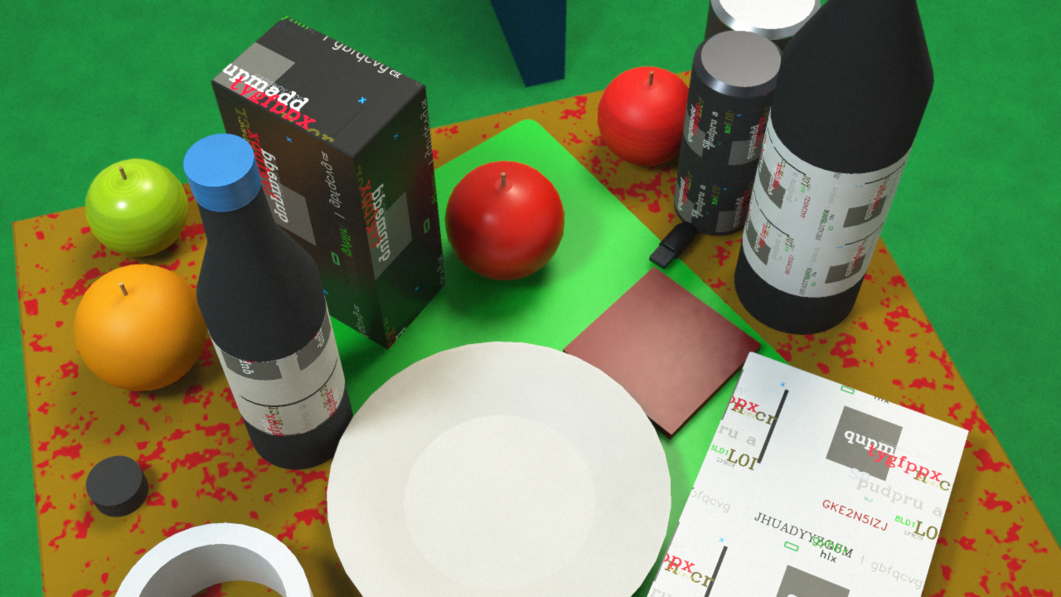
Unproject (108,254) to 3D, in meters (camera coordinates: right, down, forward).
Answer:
(-0.269, -0.028, 0.804)

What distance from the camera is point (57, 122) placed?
6.954ft

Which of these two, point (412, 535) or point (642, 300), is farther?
point (642, 300)

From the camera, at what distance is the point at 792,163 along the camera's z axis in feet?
2.155

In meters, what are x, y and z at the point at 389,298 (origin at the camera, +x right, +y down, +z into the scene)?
(-0.081, 0.000, 0.726)

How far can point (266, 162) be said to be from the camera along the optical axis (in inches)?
26.56

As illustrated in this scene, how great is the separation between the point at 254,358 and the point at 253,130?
0.124 meters

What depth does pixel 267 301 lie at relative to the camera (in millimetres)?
592

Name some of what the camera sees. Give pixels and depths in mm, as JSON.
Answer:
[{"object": "cap", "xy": [117, 486], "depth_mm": 695}, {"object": "tile", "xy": [665, 350], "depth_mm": 751}]

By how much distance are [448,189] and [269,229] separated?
0.267 m

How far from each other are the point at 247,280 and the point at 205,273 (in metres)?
0.026

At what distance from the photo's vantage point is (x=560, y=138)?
859 millimetres

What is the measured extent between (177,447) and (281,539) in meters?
0.087

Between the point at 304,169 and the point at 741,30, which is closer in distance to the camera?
the point at 304,169

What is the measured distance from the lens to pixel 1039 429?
1779 millimetres

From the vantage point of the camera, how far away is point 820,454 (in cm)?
69.4

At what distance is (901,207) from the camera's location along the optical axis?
6.585 ft

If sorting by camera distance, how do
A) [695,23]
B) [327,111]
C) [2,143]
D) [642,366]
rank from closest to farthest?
[327,111] < [642,366] < [2,143] < [695,23]
